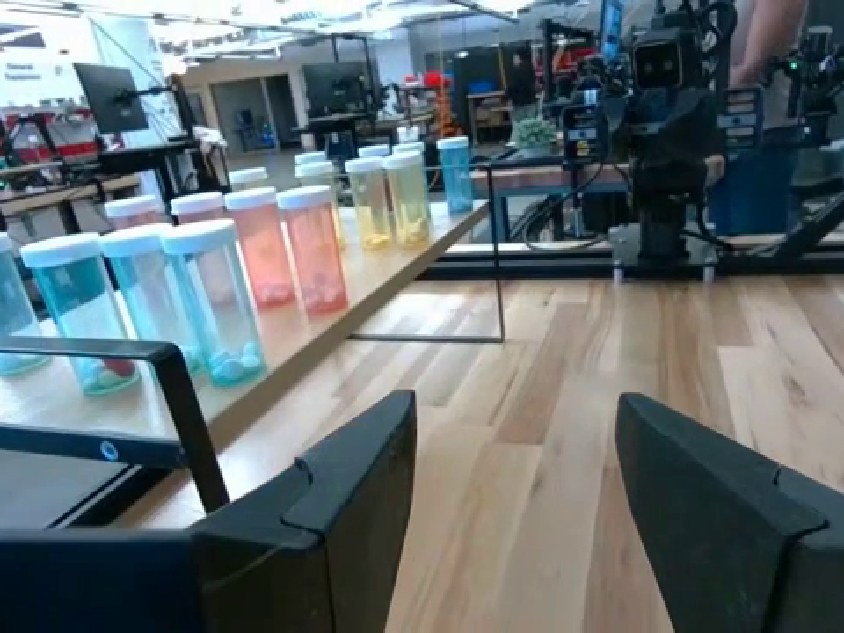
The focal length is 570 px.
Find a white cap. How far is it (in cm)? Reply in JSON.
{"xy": [192, 238], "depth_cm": 20.6}
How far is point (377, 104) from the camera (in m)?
4.973
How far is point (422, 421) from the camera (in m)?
0.460
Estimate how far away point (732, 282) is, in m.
0.672
